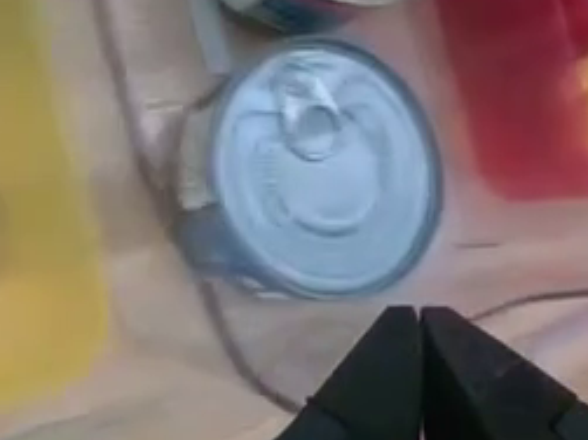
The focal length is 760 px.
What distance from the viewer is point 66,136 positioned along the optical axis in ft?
0.792

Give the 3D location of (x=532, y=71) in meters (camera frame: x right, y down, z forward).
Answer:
(0.090, -0.056, 0.276)

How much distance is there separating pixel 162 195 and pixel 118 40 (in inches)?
2.08

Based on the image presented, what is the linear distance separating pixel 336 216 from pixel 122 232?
2.66 inches

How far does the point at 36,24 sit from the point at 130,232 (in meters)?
0.071

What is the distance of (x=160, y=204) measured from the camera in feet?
0.828

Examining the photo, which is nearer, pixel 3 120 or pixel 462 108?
pixel 3 120

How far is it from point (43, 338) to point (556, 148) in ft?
0.616

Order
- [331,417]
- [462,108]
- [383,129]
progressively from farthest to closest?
[462,108] → [383,129] → [331,417]

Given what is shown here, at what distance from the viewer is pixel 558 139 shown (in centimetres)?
27.4

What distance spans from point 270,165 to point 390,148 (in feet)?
0.152

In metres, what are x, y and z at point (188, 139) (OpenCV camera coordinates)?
(-0.033, -0.025, 0.242)

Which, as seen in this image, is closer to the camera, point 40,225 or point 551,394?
point 551,394

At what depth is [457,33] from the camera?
0.308 m

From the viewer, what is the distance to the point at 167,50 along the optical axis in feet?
0.857

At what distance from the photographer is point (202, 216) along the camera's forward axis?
23.4 centimetres

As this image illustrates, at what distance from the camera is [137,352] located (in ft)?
0.794

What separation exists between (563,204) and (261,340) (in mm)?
164

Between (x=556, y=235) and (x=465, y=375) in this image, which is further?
(x=556, y=235)

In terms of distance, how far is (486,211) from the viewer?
1.042ft

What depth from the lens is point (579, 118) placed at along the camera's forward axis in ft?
0.858

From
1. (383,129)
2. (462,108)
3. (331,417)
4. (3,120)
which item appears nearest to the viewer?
(331,417)

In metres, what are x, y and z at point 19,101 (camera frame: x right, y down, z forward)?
(-0.083, -0.036, 0.236)
